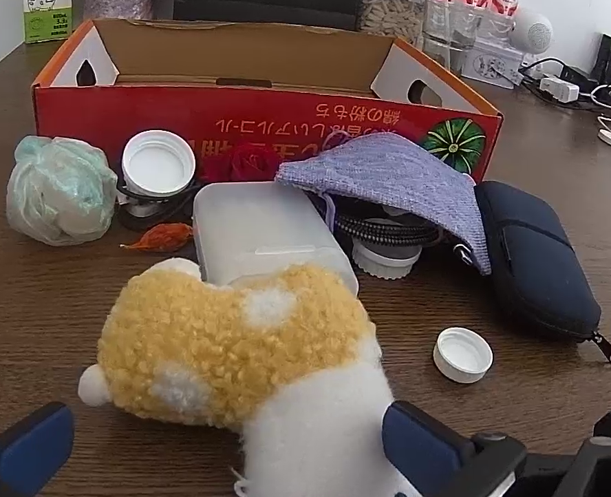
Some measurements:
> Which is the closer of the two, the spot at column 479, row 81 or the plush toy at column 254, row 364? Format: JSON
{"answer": "plush toy at column 254, row 364"}
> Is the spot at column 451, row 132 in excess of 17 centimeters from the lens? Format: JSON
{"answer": true}
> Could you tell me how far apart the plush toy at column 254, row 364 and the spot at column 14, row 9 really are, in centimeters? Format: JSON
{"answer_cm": 81.0}
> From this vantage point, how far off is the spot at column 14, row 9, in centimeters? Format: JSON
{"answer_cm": 68.0}
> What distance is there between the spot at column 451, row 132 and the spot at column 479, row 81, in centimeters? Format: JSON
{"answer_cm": 46.5}
